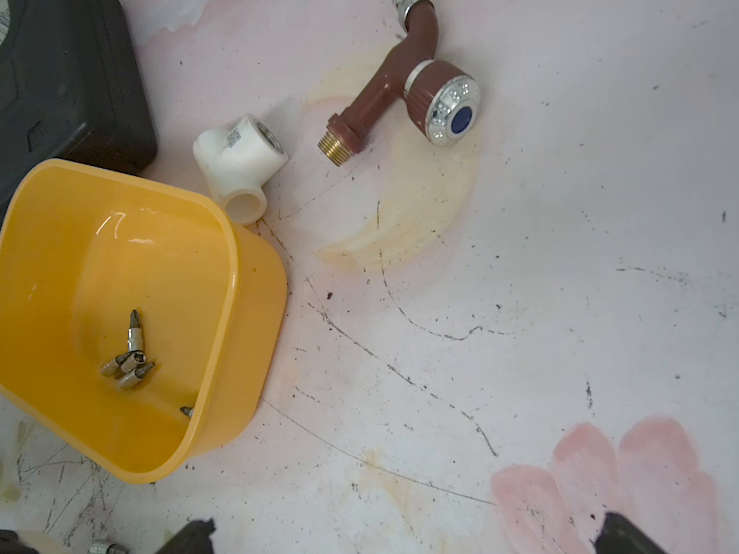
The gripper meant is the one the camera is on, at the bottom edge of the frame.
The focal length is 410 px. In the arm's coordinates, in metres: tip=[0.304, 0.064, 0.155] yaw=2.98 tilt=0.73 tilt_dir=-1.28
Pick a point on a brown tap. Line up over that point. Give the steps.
Brown tap: at (435, 88)
Spot straight below the gripper: (496, 450)
Error right in the picture ≈ -0.019 m
Error up in the picture ≈ 0.182 m
Picture right, in the arm's axes = (cos(yaw), sin(yaw)) = (cos(2.98), sin(2.98)) = (-0.987, 0.161)
Picture up, in the arm's axes = (-sin(yaw), cos(yaw)) = (-0.161, -0.987)
Move = error right × picture right + error up × picture up = -0.019 × (-0.987, 0.161) + 0.182 × (-0.161, -0.987) = (-0.011, -0.183) m
Target = tip + move = (0.304, 0.064) + (-0.011, -0.183) = (0.293, -0.119) m
Distance to move = √((-0.011)² + (-0.183)²) = 0.183 m
Lined up already (within 0.02 m)? 0.183 ≥ 0.02, so no
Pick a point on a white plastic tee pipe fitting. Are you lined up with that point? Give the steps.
White plastic tee pipe fitting: at (242, 156)
Spot straight below the gripper: (496, 450)
Error right in the picture ≈ -0.156 m
Error up in the picture ≈ 0.174 m
Picture right, in the arm's axes = (cos(yaw), sin(yaw)) = (cos(2.98), sin(2.98)) = (-0.987, 0.161)
Picture up, in the arm's axes = (-sin(yaw), cos(yaw)) = (-0.161, -0.987)
Move = error right × picture right + error up × picture up = -0.156 × (-0.987, 0.161) + 0.174 × (-0.161, -0.987) = (0.126, -0.197) m
Target = tip + move = (0.304, 0.064) + (0.126, -0.197) = (0.430, -0.133) m
Distance to move = √(0.126² + (-0.197)²) = 0.234 m
Lined up (within 0.02 m)? 0.234 ≥ 0.02, so no
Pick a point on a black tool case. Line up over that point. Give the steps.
Black tool case: at (51, 100)
Spot straight below the gripper: (496, 450)
Error right in the picture ≈ -0.318 m
Error up in the picture ≈ 0.233 m
Picture right, in the arm's axes = (cos(yaw), sin(yaw)) = (cos(2.98), sin(2.98)) = (-0.987, 0.161)
Picture up, in the arm's axes = (-sin(yaw), cos(yaw)) = (-0.161, -0.987)
Move = error right × picture right + error up × picture up = -0.318 × (-0.987, 0.161) + 0.233 × (-0.161, -0.987) = (0.276, -0.281) m
Target = tip + move = (0.304, 0.064) + (0.276, -0.281) = (0.580, -0.217) m
Distance to move = √(0.276² + (-0.281)²) = 0.394 m
Lined up already (within 0.02 m)? 0.394 ≥ 0.02, so no
